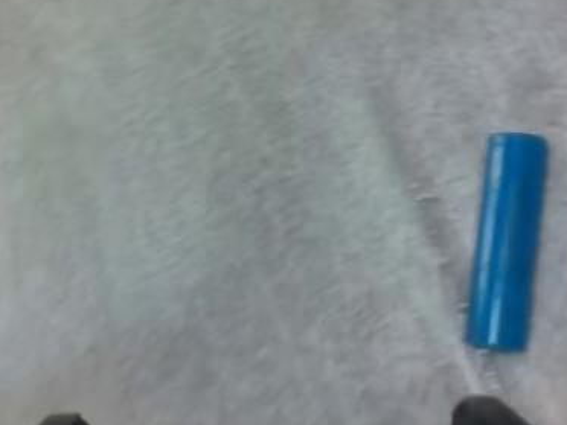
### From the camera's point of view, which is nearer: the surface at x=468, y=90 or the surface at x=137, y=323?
the surface at x=468, y=90

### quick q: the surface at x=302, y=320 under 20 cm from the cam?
nope

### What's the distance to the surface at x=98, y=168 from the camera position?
40.0 cm

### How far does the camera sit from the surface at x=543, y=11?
30.5 cm

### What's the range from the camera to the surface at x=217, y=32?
38.0 cm

